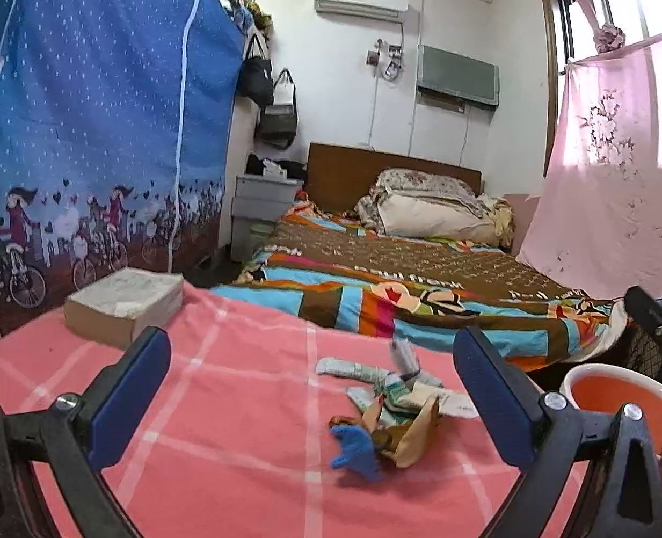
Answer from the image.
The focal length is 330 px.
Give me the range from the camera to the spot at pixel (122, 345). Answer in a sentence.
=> Along the camera's viewing axis, the spot at pixel (122, 345) is 9.9 in out.
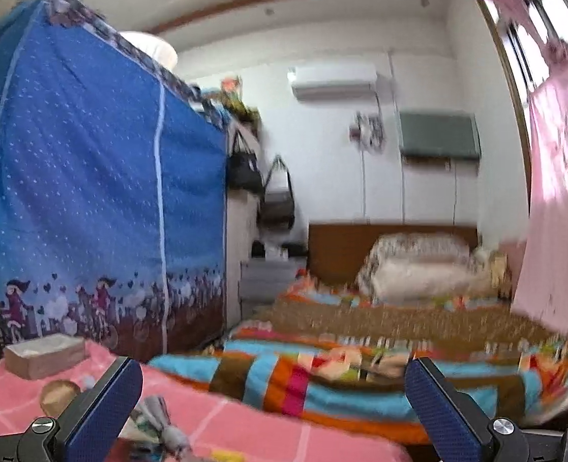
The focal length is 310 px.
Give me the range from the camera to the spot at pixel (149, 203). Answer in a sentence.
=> Along the camera's viewing axis, the spot at pixel (149, 203) is 48.2 in out.
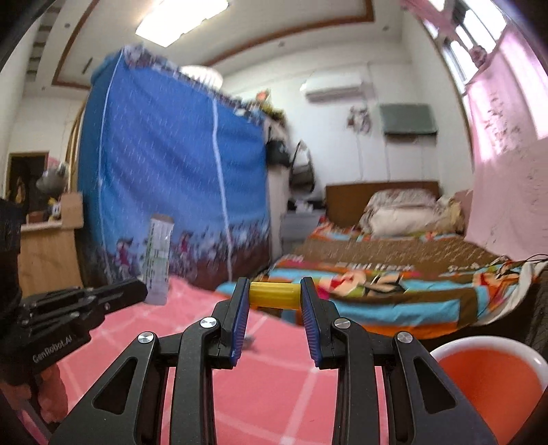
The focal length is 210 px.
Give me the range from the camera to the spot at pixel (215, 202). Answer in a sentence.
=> Along the camera's viewing axis, the spot at pixel (215, 202) is 49.2 in out.
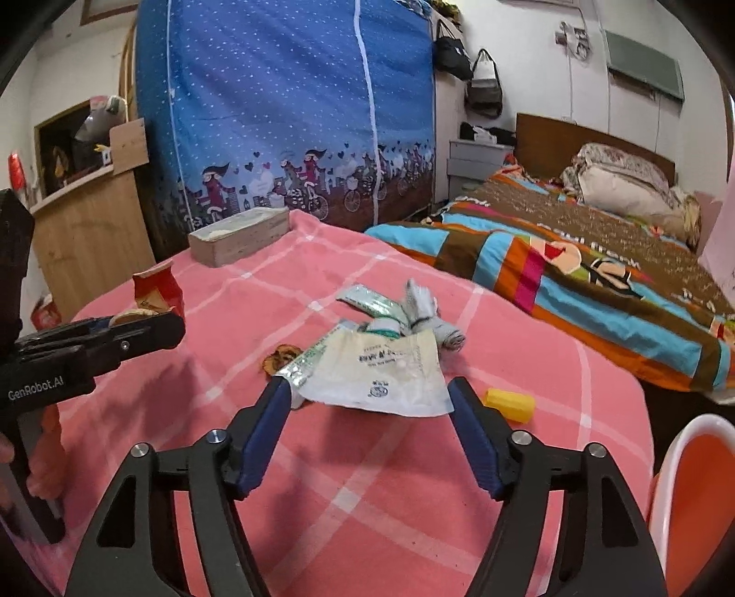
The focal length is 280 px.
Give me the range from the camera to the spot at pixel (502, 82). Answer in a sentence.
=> Along the camera's viewing axis, the spot at pixel (502, 82) is 61.1 in out.
